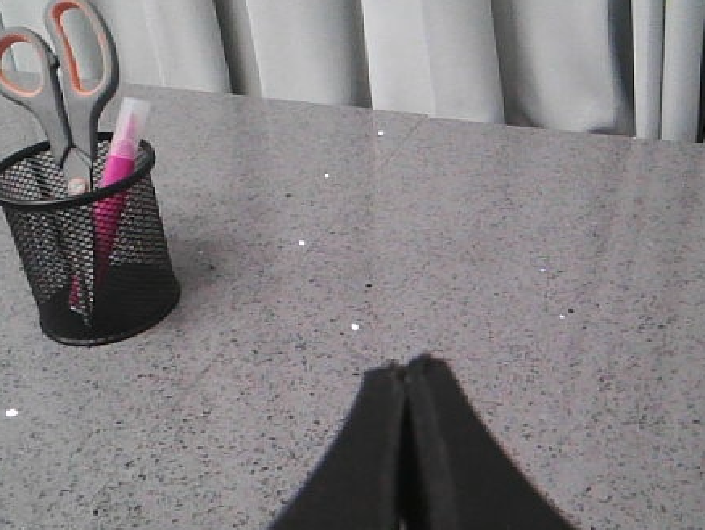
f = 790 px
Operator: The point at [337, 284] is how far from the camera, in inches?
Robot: 20 in
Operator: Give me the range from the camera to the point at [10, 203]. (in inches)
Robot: 17 in
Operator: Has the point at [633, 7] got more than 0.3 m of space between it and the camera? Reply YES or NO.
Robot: YES
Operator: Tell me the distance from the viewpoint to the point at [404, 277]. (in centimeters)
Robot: 50 cm
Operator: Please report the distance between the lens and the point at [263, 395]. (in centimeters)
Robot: 42 cm
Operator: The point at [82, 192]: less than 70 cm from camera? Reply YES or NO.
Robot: YES
